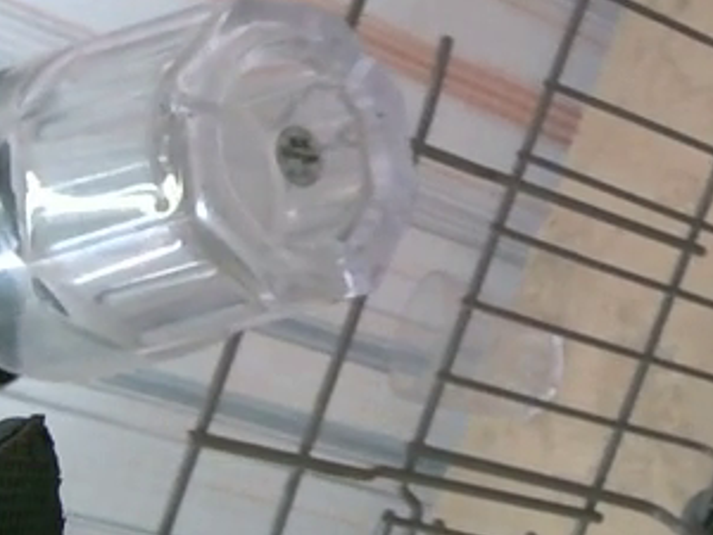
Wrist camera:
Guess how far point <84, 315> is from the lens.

Roughly 20.4cm

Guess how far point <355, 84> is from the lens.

Roughly 19.5cm

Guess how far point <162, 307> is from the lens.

Roughly 19.6cm

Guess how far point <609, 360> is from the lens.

Roughly 54.6cm

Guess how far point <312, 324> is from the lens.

Roughly 74.6cm

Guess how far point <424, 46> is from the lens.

Roughly 71.5cm

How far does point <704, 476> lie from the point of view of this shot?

Roughly 43.7cm

